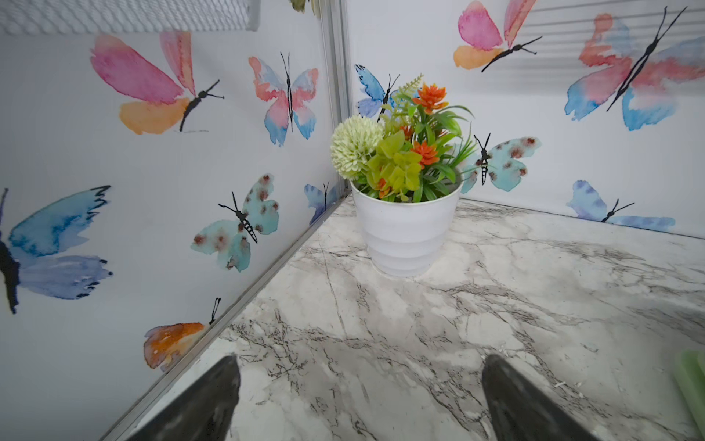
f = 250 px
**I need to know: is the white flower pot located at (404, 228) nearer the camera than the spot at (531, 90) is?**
Yes

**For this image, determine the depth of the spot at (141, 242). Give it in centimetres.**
Roughly 25.7 centimetres.

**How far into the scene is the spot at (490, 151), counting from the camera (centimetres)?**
Maybe 42.6 centimetres.

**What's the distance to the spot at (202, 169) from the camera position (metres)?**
Close to 0.300 metres.

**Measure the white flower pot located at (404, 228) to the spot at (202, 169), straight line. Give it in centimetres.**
Approximately 25.0 centimetres.

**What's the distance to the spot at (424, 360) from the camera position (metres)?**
The camera is 0.236 metres from the spot at (424, 360).

